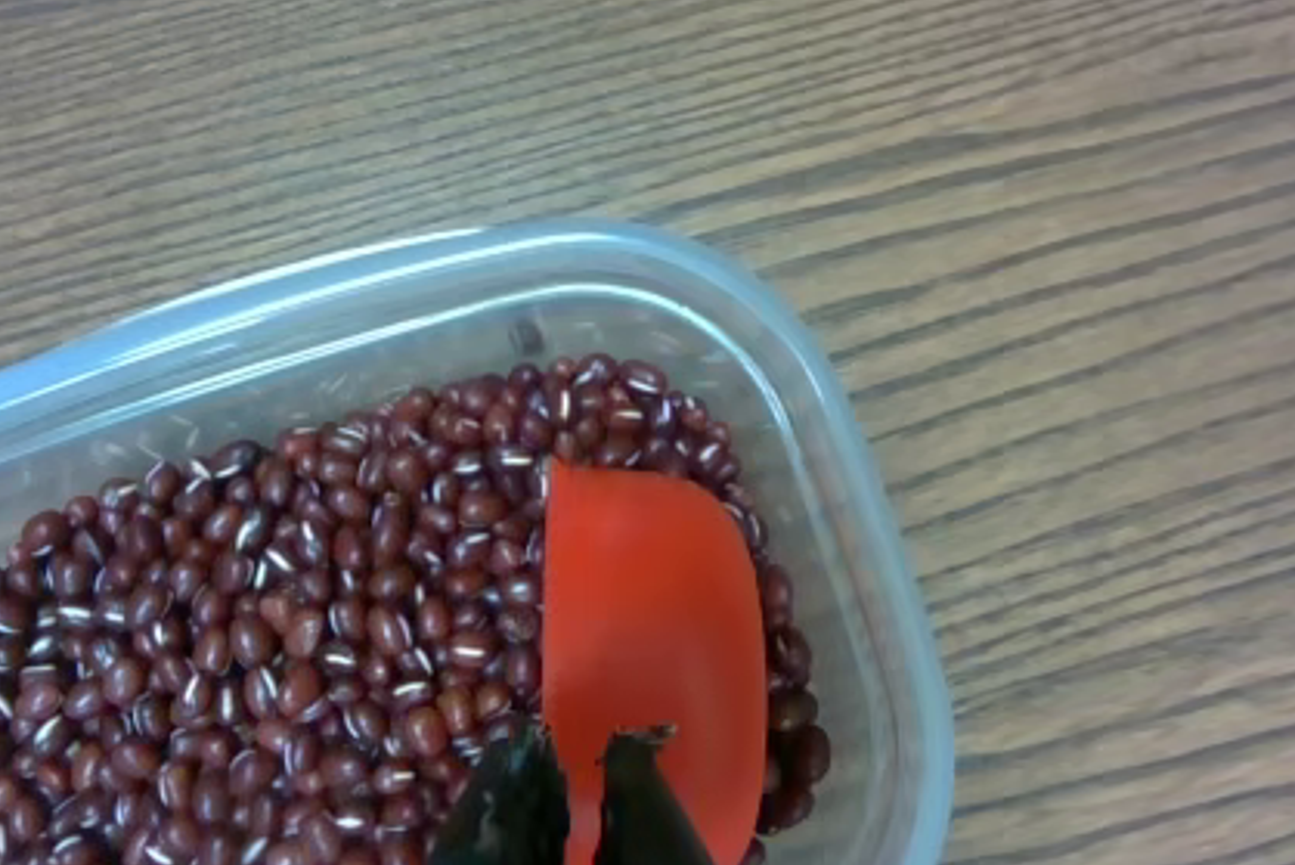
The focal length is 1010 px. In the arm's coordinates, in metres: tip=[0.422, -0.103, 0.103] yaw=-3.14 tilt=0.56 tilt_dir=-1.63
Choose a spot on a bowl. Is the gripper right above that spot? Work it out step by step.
Bowl: at (134, 398)
Going straight down, the gripper lands at: (578, 671)
Error right in the picture ≈ -0.065 m
Error up in the picture ≈ 0.044 m
Picture right, in the arm's axes = (cos(yaw), sin(yaw)) = (cos(-3.14), sin(-3.14)) = (-1.000, -0.002)
Picture up, in the arm's axes = (-sin(yaw), cos(yaw)) = (0.002, -1.000)
Move = error right × picture right + error up × picture up = -0.065 × (-1.000, -0.002) + 0.044 × (0.002, -1.000) = (0.065, -0.044) m
New position = tip + move = (0.422, -0.103) + (0.065, -0.044) = (0.487, -0.147) m
Distance to move = √(0.065² + (-0.044)²) = 0.078 m
Lined up (within 0.02 m)? 0.078 ≥ 0.02, so no
